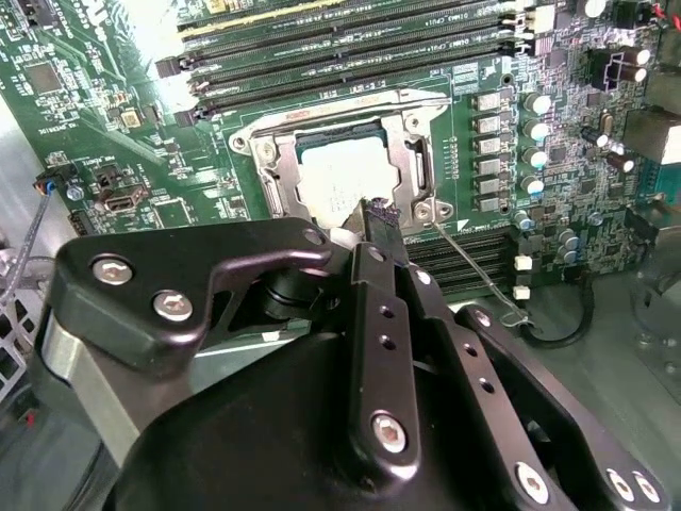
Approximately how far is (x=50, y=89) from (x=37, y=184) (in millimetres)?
42

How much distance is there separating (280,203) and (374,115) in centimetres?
6.2

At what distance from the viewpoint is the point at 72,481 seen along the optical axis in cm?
19.8

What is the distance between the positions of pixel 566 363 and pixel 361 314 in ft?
0.55

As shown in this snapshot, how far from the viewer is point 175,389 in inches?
2.78

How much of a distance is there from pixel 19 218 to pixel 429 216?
0.732ft

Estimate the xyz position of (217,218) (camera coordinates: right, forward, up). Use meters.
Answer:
(-0.064, 0.219, 0.018)

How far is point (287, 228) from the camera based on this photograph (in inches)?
4.42

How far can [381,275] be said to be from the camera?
11.1cm

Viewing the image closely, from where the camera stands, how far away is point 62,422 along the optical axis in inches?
9.19

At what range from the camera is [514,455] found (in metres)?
0.07

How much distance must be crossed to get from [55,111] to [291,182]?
11.0 cm

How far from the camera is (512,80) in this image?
188 mm

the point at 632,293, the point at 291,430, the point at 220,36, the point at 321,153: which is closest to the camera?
the point at 291,430

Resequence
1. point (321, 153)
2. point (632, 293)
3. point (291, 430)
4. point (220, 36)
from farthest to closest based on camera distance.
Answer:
point (632, 293) → point (321, 153) → point (220, 36) → point (291, 430)

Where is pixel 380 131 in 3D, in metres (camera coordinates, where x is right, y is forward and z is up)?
(0.019, 0.193, 0.056)

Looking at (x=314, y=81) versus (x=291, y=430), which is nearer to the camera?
(x=291, y=430)

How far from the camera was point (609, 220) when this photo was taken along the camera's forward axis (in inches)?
9.04

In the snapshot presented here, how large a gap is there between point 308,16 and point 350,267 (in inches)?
4.53

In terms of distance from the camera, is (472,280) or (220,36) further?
(472,280)

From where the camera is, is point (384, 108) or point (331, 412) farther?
point (384, 108)

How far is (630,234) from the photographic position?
23.5 centimetres

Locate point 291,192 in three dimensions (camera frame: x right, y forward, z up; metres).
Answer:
(-0.024, 0.206, 0.030)
